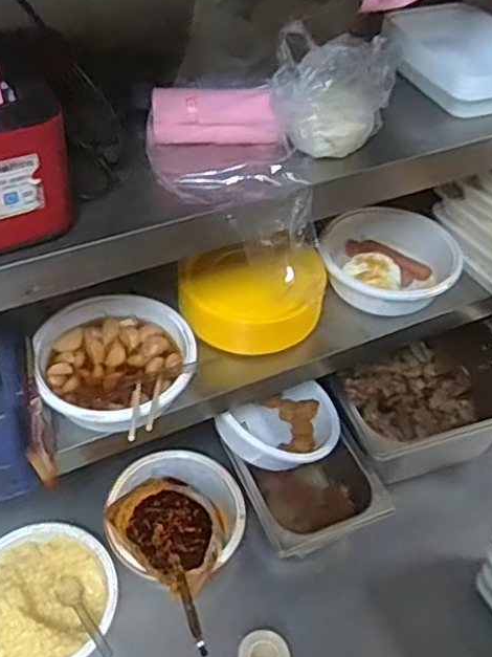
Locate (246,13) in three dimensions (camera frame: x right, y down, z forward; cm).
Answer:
(0.0, -32.4, 69.7)

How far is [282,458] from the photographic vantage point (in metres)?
0.815

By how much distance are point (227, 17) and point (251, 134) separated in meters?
0.181

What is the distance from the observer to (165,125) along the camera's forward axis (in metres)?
0.596

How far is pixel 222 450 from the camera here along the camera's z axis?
34.87 inches

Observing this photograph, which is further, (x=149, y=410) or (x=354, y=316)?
(x=354, y=316)

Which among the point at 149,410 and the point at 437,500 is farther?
the point at 437,500

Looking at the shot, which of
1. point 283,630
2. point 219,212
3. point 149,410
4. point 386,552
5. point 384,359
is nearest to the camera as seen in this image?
point 219,212

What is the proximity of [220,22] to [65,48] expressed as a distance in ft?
0.534

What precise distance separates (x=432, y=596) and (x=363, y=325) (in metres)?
0.384

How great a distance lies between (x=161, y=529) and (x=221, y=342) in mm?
248

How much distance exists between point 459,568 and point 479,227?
457 mm

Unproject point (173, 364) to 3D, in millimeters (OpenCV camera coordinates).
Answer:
(-79, 39, 727)

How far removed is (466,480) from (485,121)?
51.7 cm

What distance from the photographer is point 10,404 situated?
618 mm

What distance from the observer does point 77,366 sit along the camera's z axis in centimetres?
71.8

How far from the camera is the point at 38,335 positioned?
0.722 m

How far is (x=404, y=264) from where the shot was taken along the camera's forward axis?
902 millimetres

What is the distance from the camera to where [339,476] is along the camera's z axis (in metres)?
0.910

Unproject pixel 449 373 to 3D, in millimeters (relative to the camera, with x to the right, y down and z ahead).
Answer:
(309, 69, 1048)

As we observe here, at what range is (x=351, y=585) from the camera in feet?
2.873

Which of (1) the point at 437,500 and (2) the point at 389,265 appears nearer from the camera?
(2) the point at 389,265

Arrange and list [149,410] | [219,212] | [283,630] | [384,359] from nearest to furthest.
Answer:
[219,212] → [149,410] → [283,630] → [384,359]
